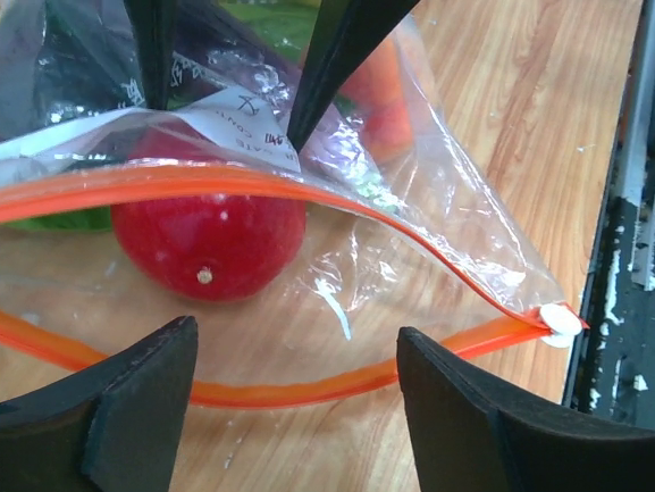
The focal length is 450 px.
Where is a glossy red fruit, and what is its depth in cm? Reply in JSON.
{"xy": [209, 247], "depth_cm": 14.6}
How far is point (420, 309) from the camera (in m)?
0.21
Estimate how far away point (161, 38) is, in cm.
12.8
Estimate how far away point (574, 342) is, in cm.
21.4
